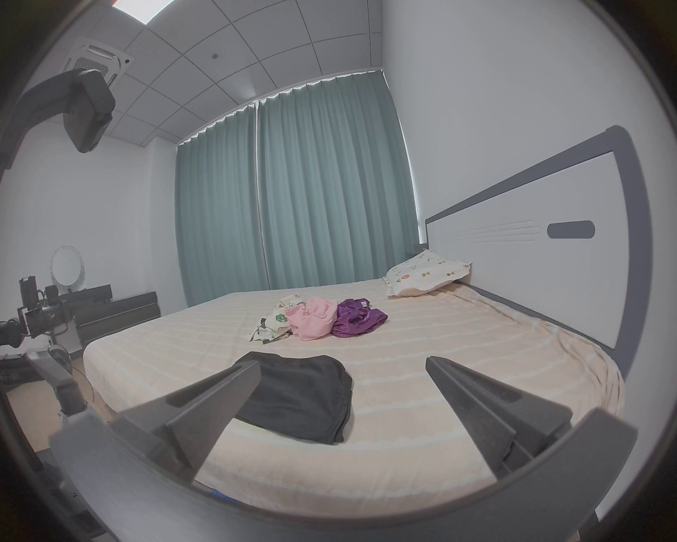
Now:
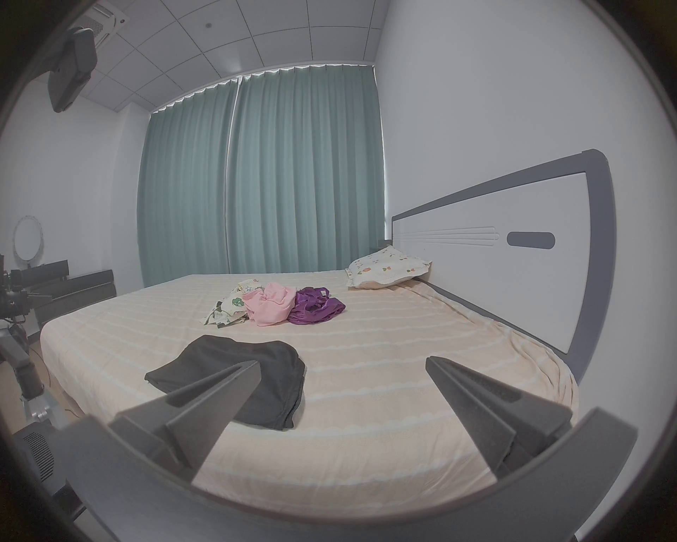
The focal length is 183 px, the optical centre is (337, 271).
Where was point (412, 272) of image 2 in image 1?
[452, 276]
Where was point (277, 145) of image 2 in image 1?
[302, 162]
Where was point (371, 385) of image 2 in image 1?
[419, 397]
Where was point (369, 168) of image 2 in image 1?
[396, 173]
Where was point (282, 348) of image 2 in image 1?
[328, 362]
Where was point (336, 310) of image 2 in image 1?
[378, 321]
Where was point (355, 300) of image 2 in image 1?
[397, 309]
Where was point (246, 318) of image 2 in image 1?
[290, 333]
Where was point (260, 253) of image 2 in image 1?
[298, 268]
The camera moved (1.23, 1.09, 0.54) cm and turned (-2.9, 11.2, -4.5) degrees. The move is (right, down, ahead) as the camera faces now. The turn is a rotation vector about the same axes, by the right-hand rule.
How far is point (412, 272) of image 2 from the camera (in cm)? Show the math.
In image 1: (452, 276)
Lens distortion: too large to triangulate
Depth by eye ≈ 91.4 cm
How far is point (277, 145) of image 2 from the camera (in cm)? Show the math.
In image 1: (302, 162)
Lens distortion: too large to triangulate
Depth by eye ≈ 167.8 cm
